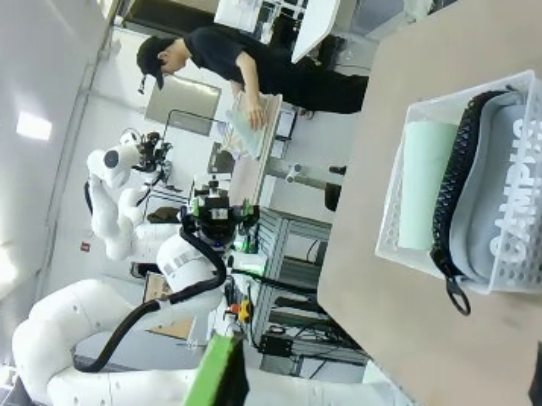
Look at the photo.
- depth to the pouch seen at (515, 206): 1.5 feet
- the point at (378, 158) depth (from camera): 3.3 feet
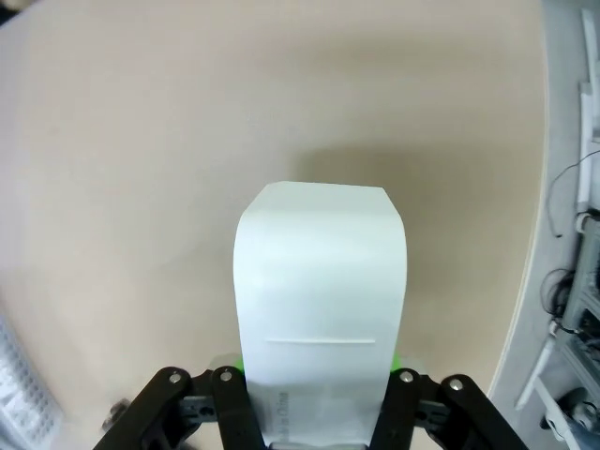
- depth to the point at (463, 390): 0.3 feet
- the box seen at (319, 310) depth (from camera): 0.3 feet
